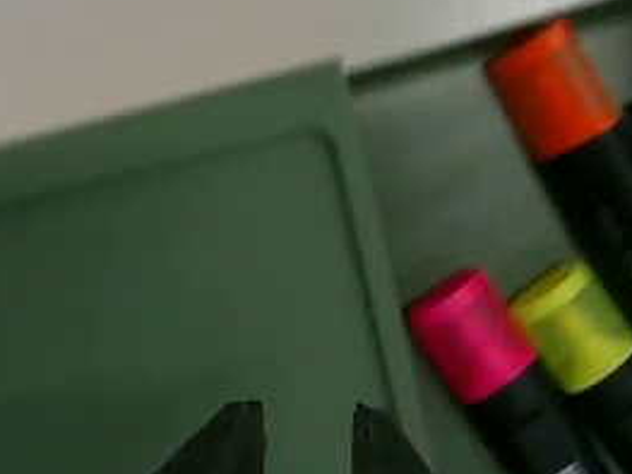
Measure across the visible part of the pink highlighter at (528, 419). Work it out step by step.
True span ≈ 2.6 cm
Endpoints: (489, 447), (561, 398)
Apparent span = √((561 - 489)² + (447 - 398)²) = 87 px
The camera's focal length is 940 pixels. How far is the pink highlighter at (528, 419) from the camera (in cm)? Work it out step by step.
Depth = focal length · true span / apparent span = 940 · 2.6 / 87 = 28.1 cm
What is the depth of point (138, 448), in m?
0.226
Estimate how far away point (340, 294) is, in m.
0.219
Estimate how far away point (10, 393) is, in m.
0.223
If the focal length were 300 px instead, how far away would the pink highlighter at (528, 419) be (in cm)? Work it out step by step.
Depth = focal length · true span / apparent span = 300 · 2.6 / 87 = 9.0 cm
